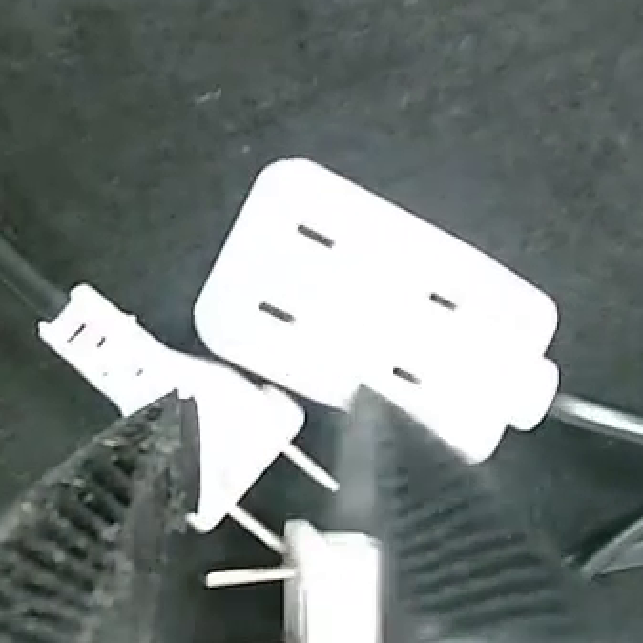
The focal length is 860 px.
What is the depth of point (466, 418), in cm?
12.6
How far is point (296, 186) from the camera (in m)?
0.124
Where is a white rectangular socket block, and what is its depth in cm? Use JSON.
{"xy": [334, 294], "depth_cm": 12.4}
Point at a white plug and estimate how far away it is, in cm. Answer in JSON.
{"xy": [331, 571], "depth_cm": 12.9}
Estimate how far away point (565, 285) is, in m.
0.146
